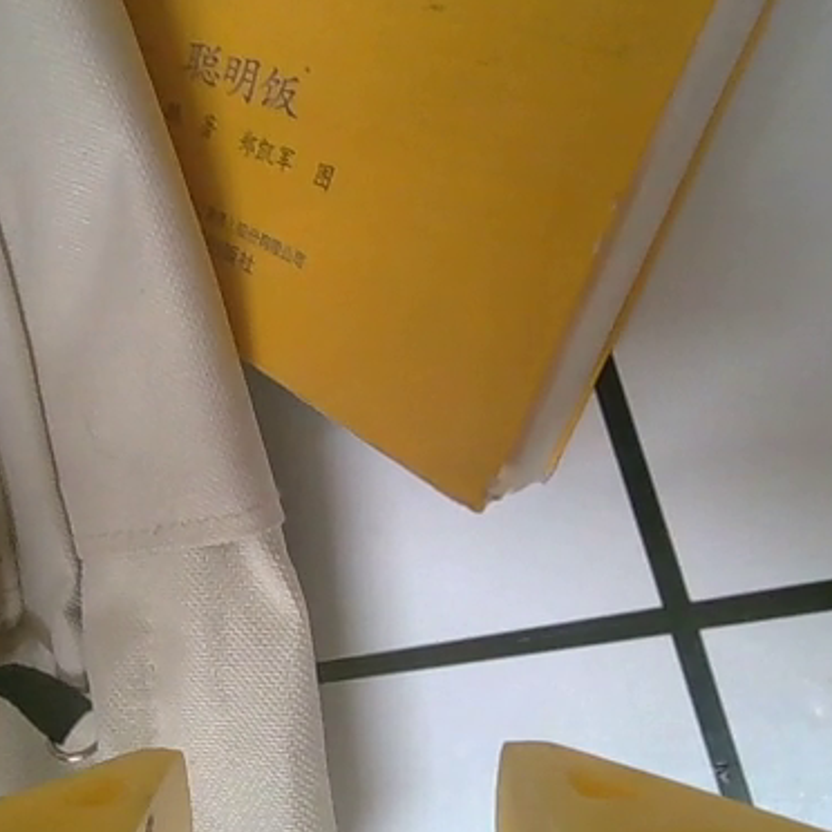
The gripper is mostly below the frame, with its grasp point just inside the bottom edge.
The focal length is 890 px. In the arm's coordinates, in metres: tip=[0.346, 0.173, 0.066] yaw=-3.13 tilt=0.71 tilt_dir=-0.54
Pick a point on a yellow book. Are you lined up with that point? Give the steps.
Yellow book: at (437, 121)
Spot straight below the gripper: (550, 651)
Offset right in the image ≈ -0.005 m
Offset up in the image ≈ 0.076 m
Image right, in the arm's axes = (cos(yaw), sin(yaw)) = (cos(-3.13), sin(-3.13)) = (-1.000, -0.012)
Image up, in the arm's axes = (-sin(yaw), cos(yaw)) = (0.012, -1.000)
Move = offset right · image right + offset up · image up = -0.005 · (-1.000, -0.012) + 0.076 · (0.012, -1.000) = (0.006, -0.076) m
New position = tip + move = (0.346, 0.173) + (0.006, -0.076) = (0.352, 0.097) m
Distance to move = √(0.006² + (-0.076)²) = 0.076 m
Lined up (within 0.02 m)? 0.076 ≥ 0.02, so no
